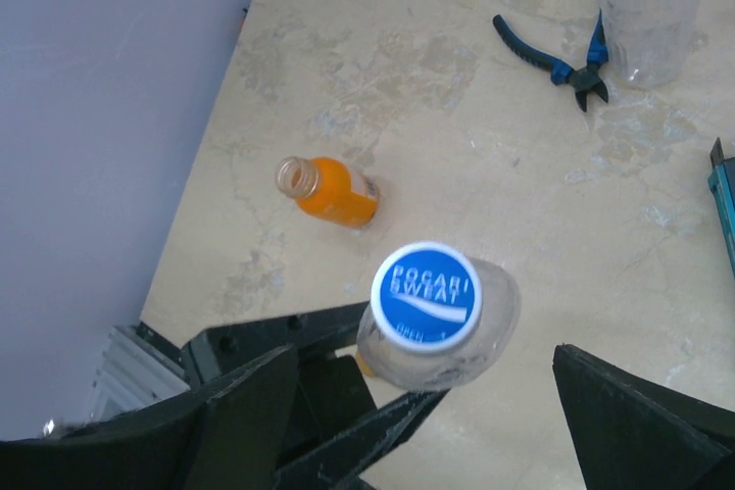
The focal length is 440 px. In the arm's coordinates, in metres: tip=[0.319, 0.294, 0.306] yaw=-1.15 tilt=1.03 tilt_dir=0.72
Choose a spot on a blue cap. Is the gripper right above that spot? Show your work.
Blue cap: pixel (426, 295)
Going straight down, the gripper lands at: (441, 358)
Gap right in the image ~ 0.016 m (as if seen from straight overhead; perspective puts the point's pixel left of the landing spot)
Gap up in the image ~ 0.017 m
Image right, in the arm's axes = (cos(yaw), sin(yaw)) = (cos(-1.15), sin(-1.15)) = (0.408, -0.913)
Image up, in the arm's axes = (-sin(yaw), cos(yaw)) = (0.913, 0.408)
Move = gap right * image right + gap up * image up = 0.016 * (0.408, -0.913) + 0.017 * (0.913, 0.408) = (0.022, -0.008) m
Target = tip + move = (0.319, 0.294) + (0.022, -0.008) = (0.341, 0.286) m
Length of the move = sqrt(0.022**2 + (-0.008)**2) = 0.023 m
Lined up (within 0.02 m)? 0.023 >= 0.02, so no
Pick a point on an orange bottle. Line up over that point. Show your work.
Orange bottle: pixel (334, 192)
Going straight down, the gripper lands at: (441, 358)
Gap right in the image ~ -0.196 m
Gap up in the image ~ 0.157 m
Image right, in the arm's axes = (cos(yaw), sin(yaw)) = (cos(-1.15), sin(-1.15)) = (0.408, -0.913)
Image up, in the arm's axes = (-sin(yaw), cos(yaw)) = (0.913, 0.408)
Move = gap right * image right + gap up * image up = -0.196 * (0.408, -0.913) + 0.157 * (0.913, 0.408) = (0.063, 0.243) m
Target = tip + move = (0.319, 0.294) + (0.063, 0.243) = (0.382, 0.537) m
Length of the move = sqrt(0.063**2 + 0.243**2) = 0.251 m
Lined up to begin with (within 0.02 m)? 0.251 >= 0.02, so no
